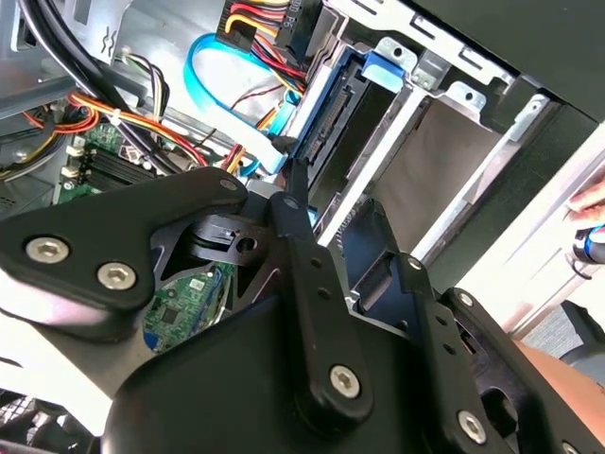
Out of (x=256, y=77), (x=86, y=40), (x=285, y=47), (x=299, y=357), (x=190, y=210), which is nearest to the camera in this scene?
(x=299, y=357)

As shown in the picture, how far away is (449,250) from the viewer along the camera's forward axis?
6.82 inches

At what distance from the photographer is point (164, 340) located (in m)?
0.420

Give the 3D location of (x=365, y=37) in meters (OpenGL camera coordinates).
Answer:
(0.026, 0.076, -0.150)

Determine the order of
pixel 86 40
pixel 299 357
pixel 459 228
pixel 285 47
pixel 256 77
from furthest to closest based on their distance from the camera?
pixel 256 77 → pixel 86 40 → pixel 459 228 → pixel 285 47 → pixel 299 357

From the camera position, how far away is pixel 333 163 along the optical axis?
17.5 cm

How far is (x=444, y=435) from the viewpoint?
0.064 meters

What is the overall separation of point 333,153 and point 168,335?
33.2cm

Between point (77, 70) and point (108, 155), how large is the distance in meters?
0.121

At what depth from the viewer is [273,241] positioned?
0.103m

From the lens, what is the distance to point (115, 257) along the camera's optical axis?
70mm

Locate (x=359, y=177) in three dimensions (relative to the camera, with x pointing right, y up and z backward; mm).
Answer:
(27, 23, -177)

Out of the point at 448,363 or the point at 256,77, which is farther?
the point at 256,77

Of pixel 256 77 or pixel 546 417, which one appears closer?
pixel 546 417

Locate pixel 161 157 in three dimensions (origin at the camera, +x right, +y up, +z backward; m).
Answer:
(-0.095, 0.046, -0.252)

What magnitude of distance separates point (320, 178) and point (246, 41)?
6.8 cm

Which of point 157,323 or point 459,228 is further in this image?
point 157,323

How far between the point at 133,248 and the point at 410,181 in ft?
0.759

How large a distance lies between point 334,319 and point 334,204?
4.49 inches

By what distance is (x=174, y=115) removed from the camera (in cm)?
31.7

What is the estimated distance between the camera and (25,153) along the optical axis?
314 mm

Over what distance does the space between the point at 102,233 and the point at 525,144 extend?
15.6cm

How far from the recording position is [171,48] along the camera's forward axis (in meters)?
0.290
